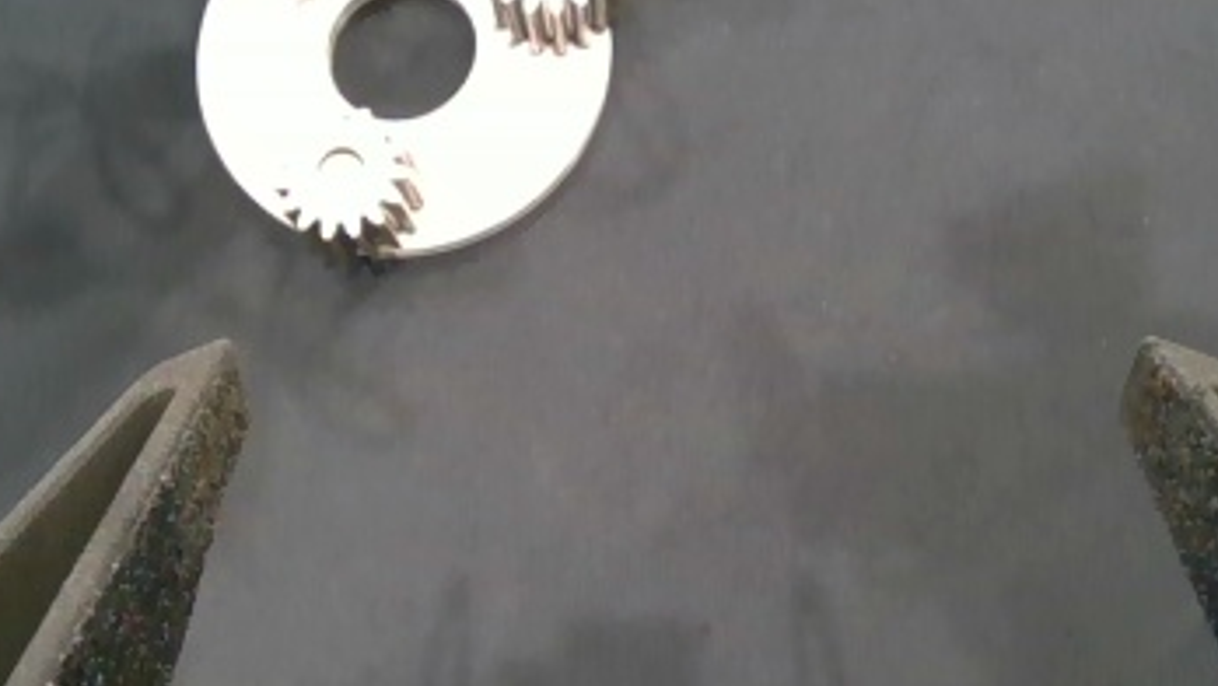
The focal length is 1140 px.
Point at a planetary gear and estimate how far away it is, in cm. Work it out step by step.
Position in the image: (348, 197)
Edge pixels: (316, 236), (400, 152)
Apparent span = √((400 − 316)² + (236 − 152)²) = 119 px
Physical span ≈ 3.6 cm
Distance from the camera = focal length × physical span / apparent span = 1140 × 3.6 / 119 = 34.5 cm
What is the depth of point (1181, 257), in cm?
35.0
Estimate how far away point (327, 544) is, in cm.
35.6
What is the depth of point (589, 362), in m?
0.359
